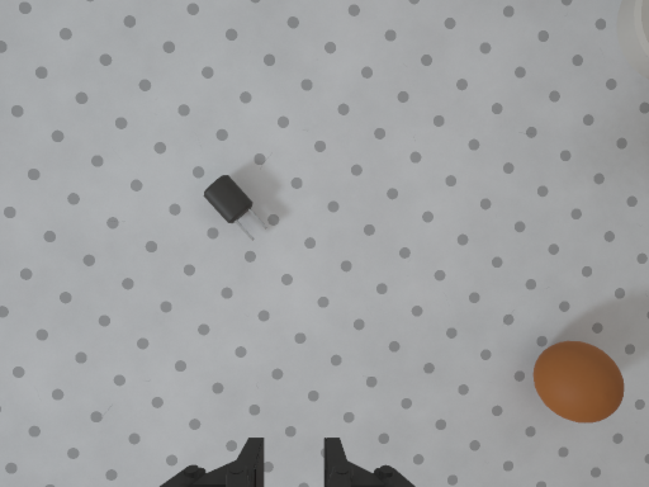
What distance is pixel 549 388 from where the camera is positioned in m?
0.297

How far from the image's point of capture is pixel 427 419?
334mm

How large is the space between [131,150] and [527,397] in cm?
35.9

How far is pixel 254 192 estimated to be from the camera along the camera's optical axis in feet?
1.044

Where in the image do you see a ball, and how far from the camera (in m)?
(578,382), 0.285 m

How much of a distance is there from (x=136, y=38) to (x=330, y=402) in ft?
1.006

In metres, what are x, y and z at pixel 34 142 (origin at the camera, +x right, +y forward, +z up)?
(-0.210, 0.308, 0.073)

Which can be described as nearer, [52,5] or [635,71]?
[52,5]

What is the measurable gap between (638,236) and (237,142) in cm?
32.1

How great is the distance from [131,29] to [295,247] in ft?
0.649

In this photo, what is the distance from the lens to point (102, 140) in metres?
0.310

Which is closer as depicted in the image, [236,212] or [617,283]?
[236,212]

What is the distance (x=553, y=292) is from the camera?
0.335 meters

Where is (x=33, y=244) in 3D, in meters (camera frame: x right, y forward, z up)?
(-0.213, 0.311, 0.000)

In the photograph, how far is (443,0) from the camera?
319 mm

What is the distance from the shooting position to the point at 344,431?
0.331 metres

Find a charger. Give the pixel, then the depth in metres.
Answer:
(230,201), 0.299 metres

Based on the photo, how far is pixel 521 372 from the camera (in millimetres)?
336
